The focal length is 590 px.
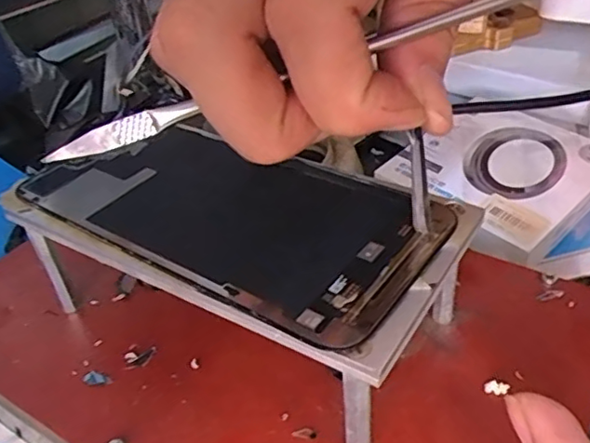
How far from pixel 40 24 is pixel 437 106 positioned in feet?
1.67

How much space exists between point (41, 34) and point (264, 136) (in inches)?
20.18

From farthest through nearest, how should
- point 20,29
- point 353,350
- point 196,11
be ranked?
point 20,29 > point 353,350 > point 196,11

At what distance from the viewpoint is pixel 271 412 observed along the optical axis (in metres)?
0.21

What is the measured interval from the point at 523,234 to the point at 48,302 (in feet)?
0.77

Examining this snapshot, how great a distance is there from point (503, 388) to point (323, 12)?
144mm

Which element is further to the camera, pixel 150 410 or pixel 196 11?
pixel 150 410

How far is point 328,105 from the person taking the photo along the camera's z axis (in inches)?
5.57

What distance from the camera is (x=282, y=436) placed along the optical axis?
199mm

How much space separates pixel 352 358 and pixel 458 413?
0.07 meters

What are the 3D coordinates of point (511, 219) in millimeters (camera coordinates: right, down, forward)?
(116, -1, 317)

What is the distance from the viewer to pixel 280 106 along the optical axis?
0.14m

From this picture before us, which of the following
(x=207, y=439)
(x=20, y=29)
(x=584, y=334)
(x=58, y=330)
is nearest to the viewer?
(x=207, y=439)

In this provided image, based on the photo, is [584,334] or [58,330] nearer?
[584,334]

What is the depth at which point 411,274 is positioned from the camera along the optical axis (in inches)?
6.90

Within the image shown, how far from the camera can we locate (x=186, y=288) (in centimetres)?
18.1

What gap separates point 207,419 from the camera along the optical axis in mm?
206

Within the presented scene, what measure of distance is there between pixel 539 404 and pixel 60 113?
43.3cm

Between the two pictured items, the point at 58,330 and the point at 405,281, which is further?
the point at 58,330

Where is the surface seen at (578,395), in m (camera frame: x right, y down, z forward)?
(0.098, 0.060, 0.204)

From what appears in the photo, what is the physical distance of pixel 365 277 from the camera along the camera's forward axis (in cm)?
17.5

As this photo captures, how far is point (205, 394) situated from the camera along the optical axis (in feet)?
0.70

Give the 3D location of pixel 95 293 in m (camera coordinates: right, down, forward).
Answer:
(-0.088, 0.032, 0.259)
